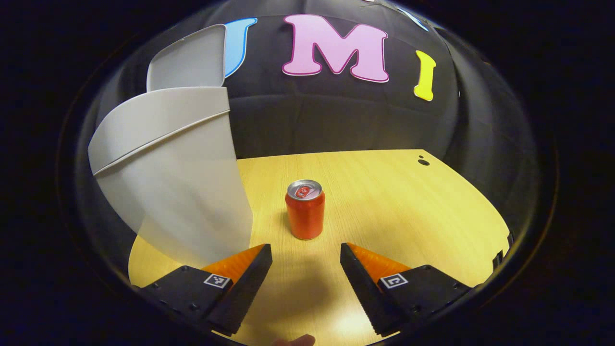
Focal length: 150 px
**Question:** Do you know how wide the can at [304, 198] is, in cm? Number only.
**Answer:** 5.8

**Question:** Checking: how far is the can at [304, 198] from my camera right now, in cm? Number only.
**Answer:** 22.7

